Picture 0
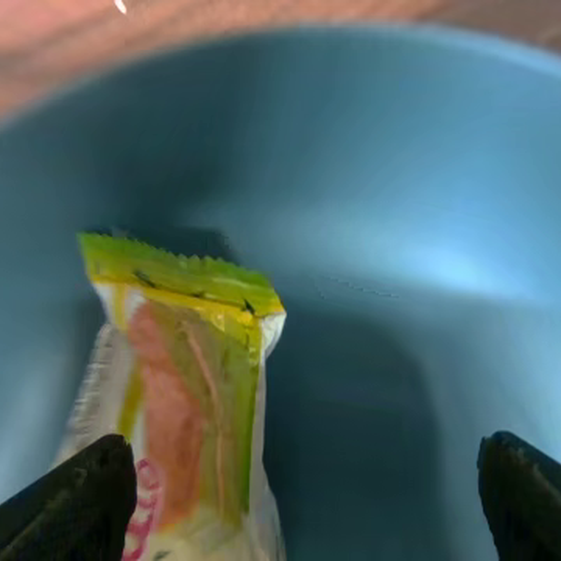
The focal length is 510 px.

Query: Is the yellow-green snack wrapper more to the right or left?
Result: left
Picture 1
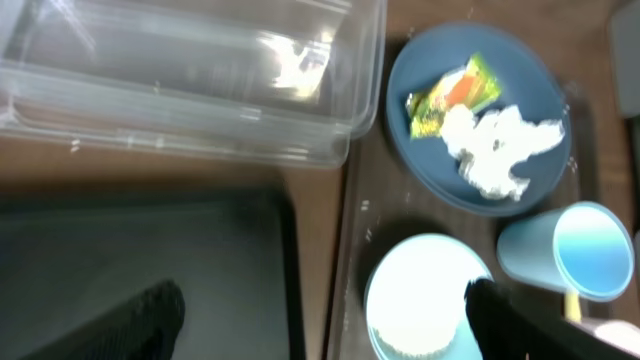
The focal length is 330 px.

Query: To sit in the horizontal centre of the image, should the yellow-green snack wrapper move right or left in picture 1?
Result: left
